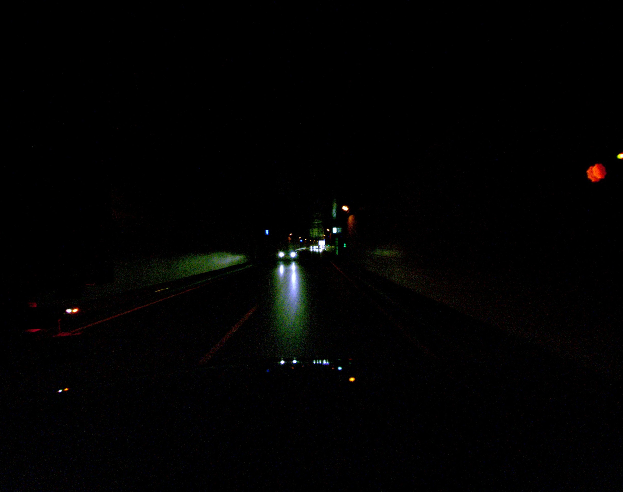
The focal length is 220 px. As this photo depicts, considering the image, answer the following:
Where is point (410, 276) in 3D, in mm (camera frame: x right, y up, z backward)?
(2754, -802, -6165)

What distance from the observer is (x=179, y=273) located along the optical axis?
987 centimetres

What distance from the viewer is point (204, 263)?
12.1 metres

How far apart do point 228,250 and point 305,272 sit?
585 cm

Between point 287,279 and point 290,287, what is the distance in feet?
6.91

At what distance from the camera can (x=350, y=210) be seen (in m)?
16.4

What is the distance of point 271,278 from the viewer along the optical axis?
11.5m

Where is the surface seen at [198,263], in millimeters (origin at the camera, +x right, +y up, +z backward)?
(-5959, -808, -11375)

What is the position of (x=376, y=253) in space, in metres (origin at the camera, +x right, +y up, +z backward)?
(2.81, -0.21, -9.60)

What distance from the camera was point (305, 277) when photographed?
11.8m

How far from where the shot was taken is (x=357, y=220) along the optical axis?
541 inches

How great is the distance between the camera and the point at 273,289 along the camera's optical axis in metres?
8.63

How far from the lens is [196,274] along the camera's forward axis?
11.2m

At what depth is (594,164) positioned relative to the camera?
207 cm
